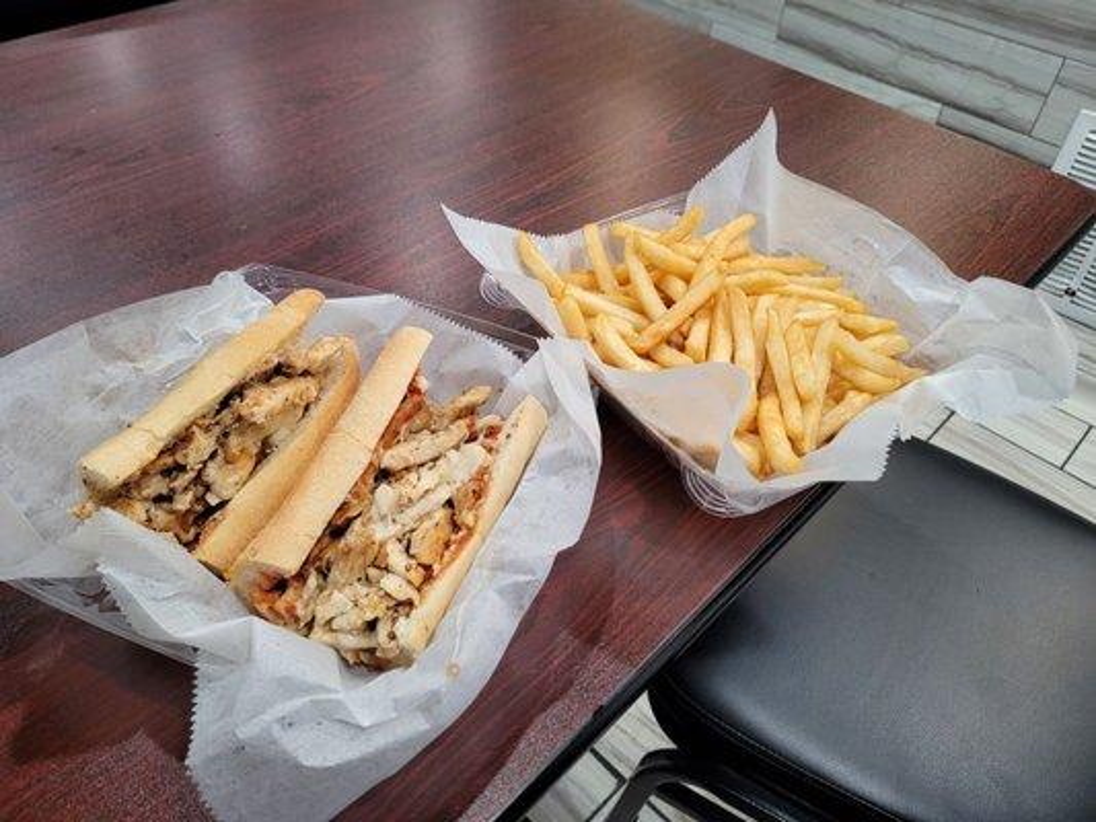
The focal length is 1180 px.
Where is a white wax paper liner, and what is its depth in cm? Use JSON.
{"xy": [881, 268], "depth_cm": 65.1}
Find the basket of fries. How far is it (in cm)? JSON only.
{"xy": [774, 325], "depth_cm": 56.9}
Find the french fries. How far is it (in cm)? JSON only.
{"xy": [731, 327], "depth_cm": 57.9}
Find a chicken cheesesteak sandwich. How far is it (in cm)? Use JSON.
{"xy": [387, 512], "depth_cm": 48.1}
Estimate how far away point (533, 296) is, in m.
0.566
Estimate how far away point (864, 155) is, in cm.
78.4
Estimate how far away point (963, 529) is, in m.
0.664
